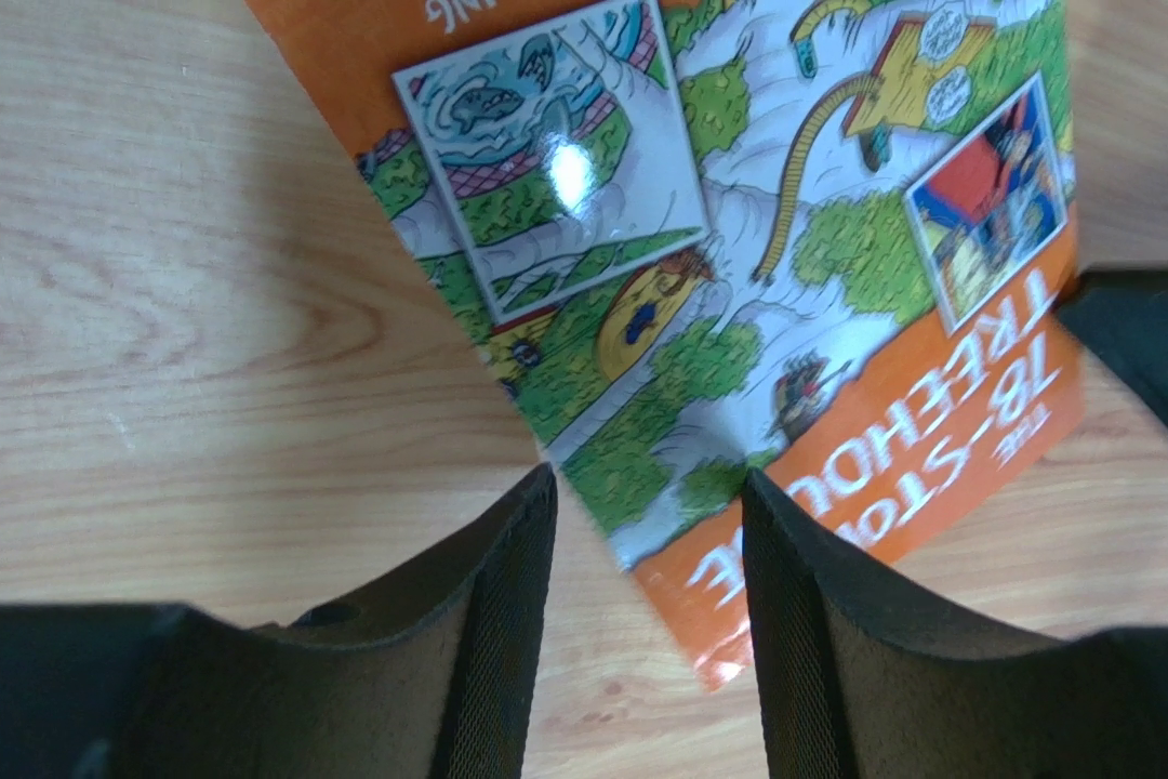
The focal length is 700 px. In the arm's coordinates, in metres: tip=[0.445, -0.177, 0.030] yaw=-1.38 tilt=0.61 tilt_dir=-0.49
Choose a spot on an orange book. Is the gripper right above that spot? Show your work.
Orange book: pixel (725, 196)
Spot straight below the gripper: (647, 485)
Gap right in the picture: about 0.009 m
Gap up in the picture: about 0.060 m
Picture right, in the arm's axes = (cos(yaw), sin(yaw)) = (cos(-1.38), sin(-1.38)) = (0.190, -0.982)
Picture up, in the arm's axes = (-sin(yaw), cos(yaw)) = (0.982, 0.190)
Move = gap right * picture right + gap up * picture up = 0.009 * (0.190, -0.982) + 0.060 * (0.982, 0.190) = (0.061, 0.003) m
Goal = tip + move = (0.445, -0.177) + (0.061, 0.003) = (0.506, -0.174) m
Distance to move = sqrt(0.061^2 + 0.003^2) = 0.061 m
Lined up (within 0.02 m)? 0.061 >= 0.02, so no
